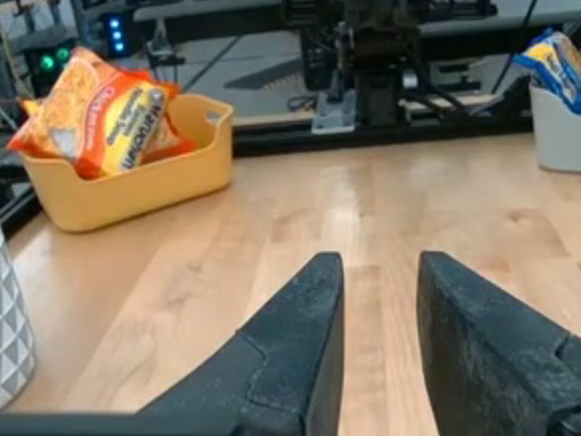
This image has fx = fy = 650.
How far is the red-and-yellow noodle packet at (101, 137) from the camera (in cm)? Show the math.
True size ≈ 11.3 cm
Opposite edges: (86, 177), (128, 72)
Size in the image = √((128 - 86)² + (177 - 72)²) = 113 px
Distance = focal length · true size / size in the image = 650 · 11.3 / 113 = 65.0 cm
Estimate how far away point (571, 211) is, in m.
0.54
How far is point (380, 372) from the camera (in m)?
0.37
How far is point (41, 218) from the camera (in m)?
0.66
